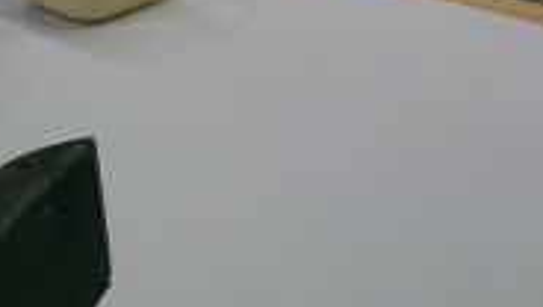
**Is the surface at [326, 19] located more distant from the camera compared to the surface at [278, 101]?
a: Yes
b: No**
a

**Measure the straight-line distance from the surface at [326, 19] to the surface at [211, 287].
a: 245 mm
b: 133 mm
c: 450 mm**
a

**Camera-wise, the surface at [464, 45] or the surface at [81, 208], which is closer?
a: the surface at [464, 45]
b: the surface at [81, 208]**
b

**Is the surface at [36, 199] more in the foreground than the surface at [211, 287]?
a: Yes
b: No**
a

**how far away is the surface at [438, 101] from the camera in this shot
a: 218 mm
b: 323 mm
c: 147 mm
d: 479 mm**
b

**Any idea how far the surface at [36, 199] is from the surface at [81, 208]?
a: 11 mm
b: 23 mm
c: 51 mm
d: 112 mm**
a

